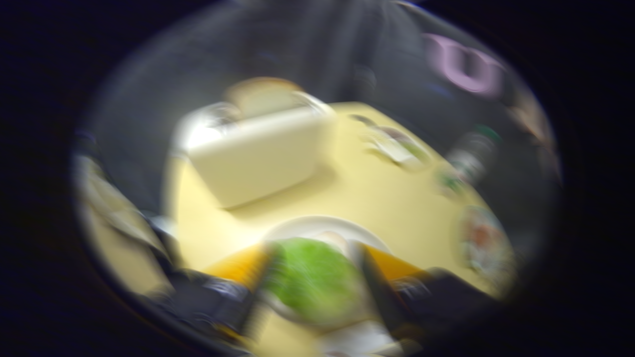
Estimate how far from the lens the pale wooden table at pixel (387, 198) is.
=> Estimated at 32.9 cm.
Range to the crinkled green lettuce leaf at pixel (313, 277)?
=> Its depth is about 17.5 cm.
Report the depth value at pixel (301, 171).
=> 27.6 cm from the camera.
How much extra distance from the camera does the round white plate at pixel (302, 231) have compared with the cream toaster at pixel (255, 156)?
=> Around 4.9 cm, I think.
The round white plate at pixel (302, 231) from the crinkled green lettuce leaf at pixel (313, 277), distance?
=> Close to 8.9 cm.
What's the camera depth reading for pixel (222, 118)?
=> 20.2 cm, roughly.
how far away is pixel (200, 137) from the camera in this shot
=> About 15.1 cm from the camera.
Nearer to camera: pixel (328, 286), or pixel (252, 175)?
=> Pixel (328, 286) is nearer the lens.
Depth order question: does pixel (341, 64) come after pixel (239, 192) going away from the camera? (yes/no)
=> yes
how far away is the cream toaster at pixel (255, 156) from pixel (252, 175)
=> My estimate is 4.0 cm.
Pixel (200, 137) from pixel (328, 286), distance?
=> Looks like 26.9 cm.
